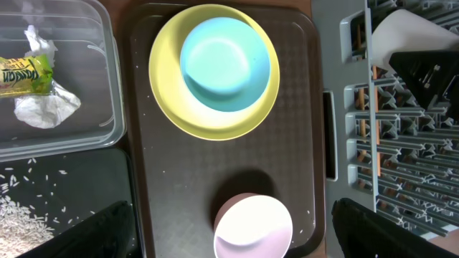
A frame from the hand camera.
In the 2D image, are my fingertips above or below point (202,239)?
Above.

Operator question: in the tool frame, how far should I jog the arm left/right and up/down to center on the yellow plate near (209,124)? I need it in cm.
3.1 cm to the left; 7.0 cm down.

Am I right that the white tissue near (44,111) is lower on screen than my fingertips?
No.

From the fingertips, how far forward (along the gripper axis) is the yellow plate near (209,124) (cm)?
23.5 cm.

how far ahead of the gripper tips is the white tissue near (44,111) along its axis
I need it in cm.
16.4 cm.

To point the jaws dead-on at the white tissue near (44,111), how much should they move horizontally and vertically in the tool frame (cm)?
20.4 cm to the left; 2.1 cm down.

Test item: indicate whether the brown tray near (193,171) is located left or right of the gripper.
Left.

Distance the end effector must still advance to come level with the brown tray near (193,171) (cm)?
20.7 cm.

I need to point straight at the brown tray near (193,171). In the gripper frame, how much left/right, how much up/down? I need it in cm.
5.4 cm to the left; 13.3 cm down.

